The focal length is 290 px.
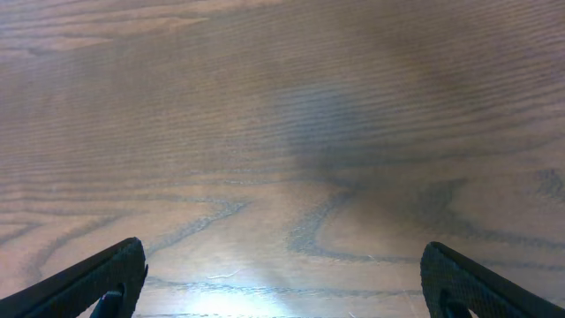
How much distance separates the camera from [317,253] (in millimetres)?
207

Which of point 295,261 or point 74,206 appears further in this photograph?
point 74,206

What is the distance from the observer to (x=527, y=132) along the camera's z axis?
202 millimetres

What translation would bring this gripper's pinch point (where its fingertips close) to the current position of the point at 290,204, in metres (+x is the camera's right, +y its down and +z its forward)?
(0.008, 0.001, 0.124)

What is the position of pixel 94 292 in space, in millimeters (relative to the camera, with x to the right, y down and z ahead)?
(-47, 35, 73)

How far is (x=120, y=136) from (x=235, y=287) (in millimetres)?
168

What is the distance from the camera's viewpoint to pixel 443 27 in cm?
23.1

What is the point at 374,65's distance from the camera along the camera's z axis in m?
0.234

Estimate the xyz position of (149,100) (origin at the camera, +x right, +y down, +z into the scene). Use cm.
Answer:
(-12.0, -5.3, 26.4)

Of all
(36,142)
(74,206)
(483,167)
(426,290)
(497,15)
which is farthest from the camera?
(36,142)

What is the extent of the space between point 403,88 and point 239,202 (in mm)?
158

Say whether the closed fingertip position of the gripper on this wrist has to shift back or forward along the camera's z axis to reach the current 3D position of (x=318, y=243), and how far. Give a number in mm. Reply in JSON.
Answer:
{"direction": "forward", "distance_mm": 114}

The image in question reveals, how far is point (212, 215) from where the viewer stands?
227 millimetres

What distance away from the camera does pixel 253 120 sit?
24.1 centimetres

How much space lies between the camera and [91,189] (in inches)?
9.90

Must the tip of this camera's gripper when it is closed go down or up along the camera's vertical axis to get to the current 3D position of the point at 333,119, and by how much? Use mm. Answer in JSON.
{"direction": "up", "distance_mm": 65}

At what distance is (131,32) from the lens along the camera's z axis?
0.287 m

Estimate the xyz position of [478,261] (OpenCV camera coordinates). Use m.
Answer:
(0.132, 0.069, 0.189)

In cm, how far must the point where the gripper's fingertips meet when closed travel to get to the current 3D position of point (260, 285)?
12.9

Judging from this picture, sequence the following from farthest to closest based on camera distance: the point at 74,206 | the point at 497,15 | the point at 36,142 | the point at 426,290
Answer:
the point at 36,142, the point at 74,206, the point at 497,15, the point at 426,290

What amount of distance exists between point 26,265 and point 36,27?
0.249 metres

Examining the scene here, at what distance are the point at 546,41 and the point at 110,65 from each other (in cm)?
37.5

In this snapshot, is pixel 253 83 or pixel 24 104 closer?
pixel 253 83

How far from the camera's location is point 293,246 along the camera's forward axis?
21.1cm

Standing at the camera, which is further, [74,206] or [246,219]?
[74,206]

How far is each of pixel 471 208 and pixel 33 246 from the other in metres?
0.355

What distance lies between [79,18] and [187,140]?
0.199 meters
